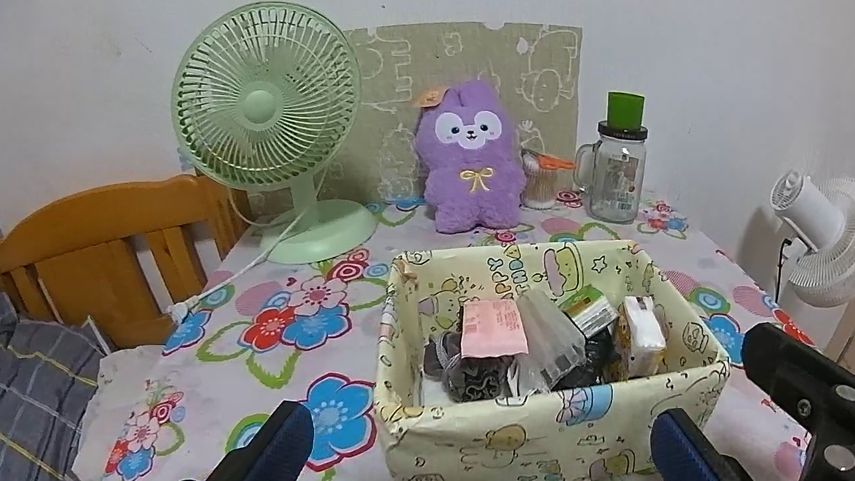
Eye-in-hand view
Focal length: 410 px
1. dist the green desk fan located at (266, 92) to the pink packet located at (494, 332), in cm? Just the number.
32.4
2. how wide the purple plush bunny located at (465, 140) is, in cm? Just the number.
12.6
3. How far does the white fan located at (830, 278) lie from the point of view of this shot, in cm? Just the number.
56.2
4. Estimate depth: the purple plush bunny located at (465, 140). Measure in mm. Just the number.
519
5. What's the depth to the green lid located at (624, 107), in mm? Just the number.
490
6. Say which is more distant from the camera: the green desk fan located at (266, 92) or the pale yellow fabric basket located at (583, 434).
green desk fan
